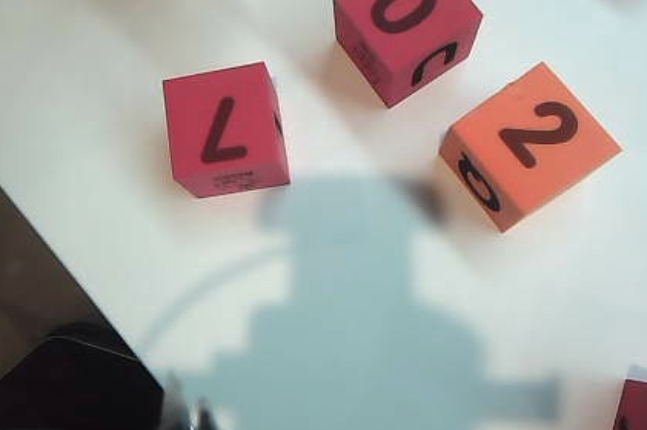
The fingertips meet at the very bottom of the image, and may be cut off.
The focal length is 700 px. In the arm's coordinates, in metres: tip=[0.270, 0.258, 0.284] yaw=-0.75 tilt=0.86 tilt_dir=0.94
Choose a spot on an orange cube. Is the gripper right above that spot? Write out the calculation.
Orange cube: at (527, 143)
Spot straight below the gripper: (312, 388)
Gap right in the picture ≈ 0.096 m
Gap up in the picture ≈ 0.104 m
Picture right, in the arm's axes = (cos(yaw), sin(yaw)) = (cos(-0.75), sin(-0.75)) = (0.732, -0.682)
Picture up, in the arm's axes = (-sin(yaw), cos(yaw)) = (0.682, 0.732)
Move = gap right × picture right + gap up × picture up = 0.096 × (0.732, -0.682) + 0.104 × (0.682, 0.732) = (0.141, 0.011) m
Goal = tip + move = (0.270, 0.258) + (0.141, 0.011) = (0.411, 0.269) m
Length of the move = √(0.141² + 0.011²) = 0.141 m
Lined up (within 0.02 m)? 0.141 ≥ 0.02, so no
